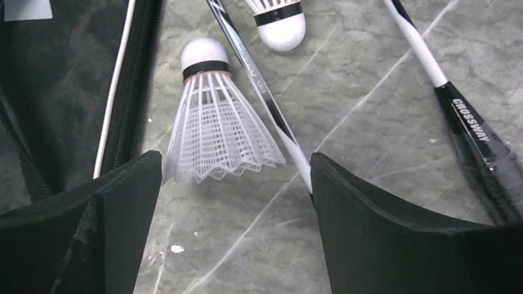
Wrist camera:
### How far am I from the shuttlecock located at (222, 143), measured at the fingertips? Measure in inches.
0.6 in, roughly.

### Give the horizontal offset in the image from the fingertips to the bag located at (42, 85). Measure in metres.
Looks like 0.109 m left.

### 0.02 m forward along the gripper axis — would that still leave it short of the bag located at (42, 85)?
Yes.

